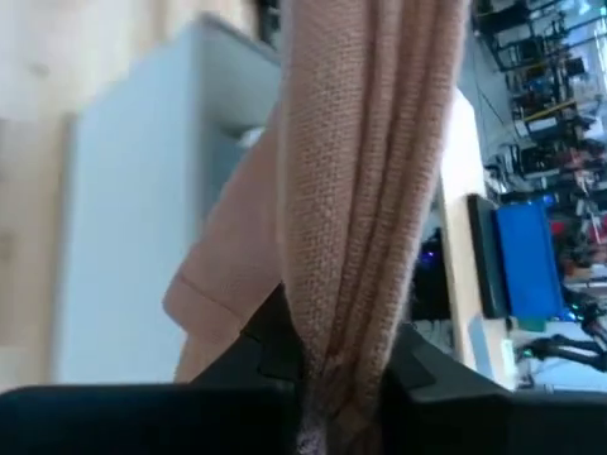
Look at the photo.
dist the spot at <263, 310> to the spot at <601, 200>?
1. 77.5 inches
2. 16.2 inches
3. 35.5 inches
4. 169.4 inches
4
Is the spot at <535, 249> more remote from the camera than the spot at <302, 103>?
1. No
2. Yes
2
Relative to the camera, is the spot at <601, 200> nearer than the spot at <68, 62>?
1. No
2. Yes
1
